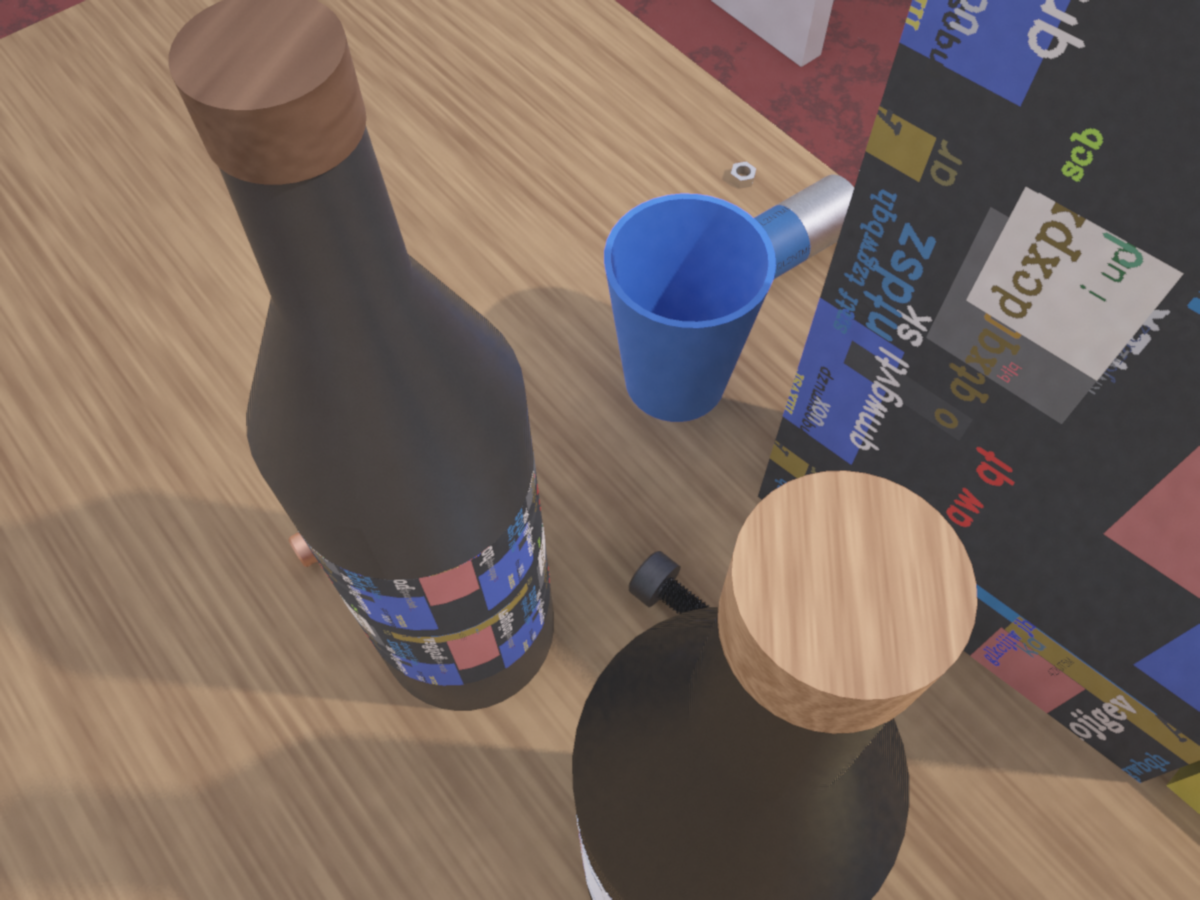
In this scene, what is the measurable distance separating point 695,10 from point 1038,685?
1683 millimetres

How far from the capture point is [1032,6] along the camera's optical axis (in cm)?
21.2

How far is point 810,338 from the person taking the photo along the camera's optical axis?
0.348 m

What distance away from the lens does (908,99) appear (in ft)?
0.821

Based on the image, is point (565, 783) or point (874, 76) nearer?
point (565, 783)

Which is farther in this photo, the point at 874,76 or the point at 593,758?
the point at 874,76

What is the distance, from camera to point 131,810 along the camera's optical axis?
0.395 m

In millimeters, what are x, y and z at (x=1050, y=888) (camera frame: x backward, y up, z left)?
(-380, -169, -174)

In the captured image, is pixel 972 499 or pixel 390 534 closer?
pixel 390 534

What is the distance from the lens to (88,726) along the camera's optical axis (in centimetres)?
41.1

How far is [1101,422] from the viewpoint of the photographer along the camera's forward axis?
0.280 meters

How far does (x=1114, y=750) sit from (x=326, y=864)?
0.316 meters

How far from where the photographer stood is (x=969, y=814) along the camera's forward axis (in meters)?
0.394

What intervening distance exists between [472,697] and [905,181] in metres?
0.254

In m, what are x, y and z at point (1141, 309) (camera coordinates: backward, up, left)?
(-0.245, 0.035, -0.135)

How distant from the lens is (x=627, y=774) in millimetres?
197

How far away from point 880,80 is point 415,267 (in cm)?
170.3
